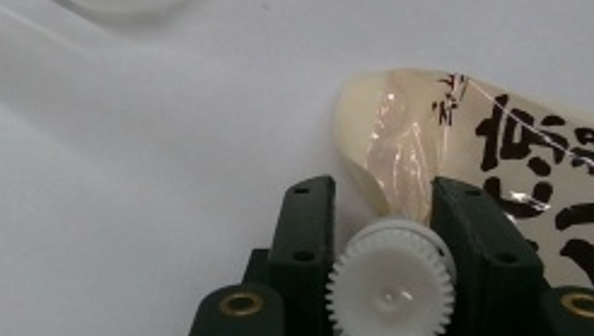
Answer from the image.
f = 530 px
How far are pixel (351, 117) and the small white toothed wheel located at (389, 291) from each other (inches)? Leave out the unit. Answer: 2.3
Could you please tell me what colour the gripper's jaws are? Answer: Black or very dark green
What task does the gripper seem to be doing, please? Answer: Grasping a small white gear
Is the separation between pixel (351, 117) and the camera under 2 inches? Reply YES or NO. Answer: NO
I want to know how far the small white toothed wheel located at (389, 291) is from the camera. Answer in inches. Leave out the unit. Answer: 3.1
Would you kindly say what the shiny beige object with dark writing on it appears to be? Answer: A plastic-wrapped packet
Tell me if pixel (199, 102) is beyond 3 inches from the camera. Reply YES or NO. Answer: YES
